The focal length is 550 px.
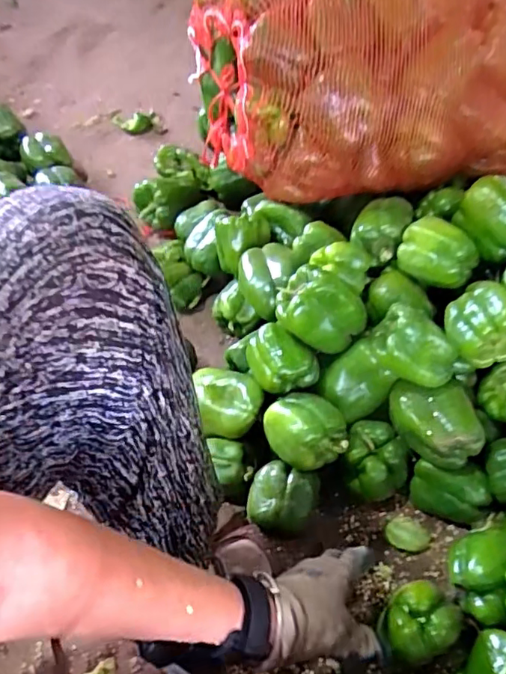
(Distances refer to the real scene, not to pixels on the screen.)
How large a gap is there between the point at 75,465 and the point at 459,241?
1.581 feet

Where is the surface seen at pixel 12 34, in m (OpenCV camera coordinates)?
(-0.615, -0.782, 1.519)

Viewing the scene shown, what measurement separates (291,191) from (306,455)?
397 millimetres

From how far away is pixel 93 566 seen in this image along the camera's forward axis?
0.314m

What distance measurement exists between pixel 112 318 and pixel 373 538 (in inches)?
17.49

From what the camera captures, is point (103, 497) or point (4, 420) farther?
point (103, 497)

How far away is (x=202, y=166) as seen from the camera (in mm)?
987

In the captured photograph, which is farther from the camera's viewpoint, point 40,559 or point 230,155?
point 230,155

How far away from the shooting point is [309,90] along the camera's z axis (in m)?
0.678

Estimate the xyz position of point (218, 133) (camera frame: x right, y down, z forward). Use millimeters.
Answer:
(-49, -303, 843)

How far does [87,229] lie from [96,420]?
0.432 feet

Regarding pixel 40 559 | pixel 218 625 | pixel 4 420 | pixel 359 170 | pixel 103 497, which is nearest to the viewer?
pixel 40 559

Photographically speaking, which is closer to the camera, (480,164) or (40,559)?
(40,559)

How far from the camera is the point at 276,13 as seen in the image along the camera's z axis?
68.1cm

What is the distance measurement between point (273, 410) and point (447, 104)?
450 mm

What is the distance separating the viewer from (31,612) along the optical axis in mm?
296

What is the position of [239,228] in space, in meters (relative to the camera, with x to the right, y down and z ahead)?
(-0.018, -0.153, 0.792)

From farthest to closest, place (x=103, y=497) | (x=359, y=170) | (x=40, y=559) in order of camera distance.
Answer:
(x=359, y=170)
(x=103, y=497)
(x=40, y=559)

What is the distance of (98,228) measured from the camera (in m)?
0.350

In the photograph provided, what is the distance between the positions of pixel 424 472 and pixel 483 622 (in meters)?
0.164

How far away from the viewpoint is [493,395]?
2.083 ft

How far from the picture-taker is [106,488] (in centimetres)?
44.5

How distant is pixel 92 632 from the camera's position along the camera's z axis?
0.327 metres
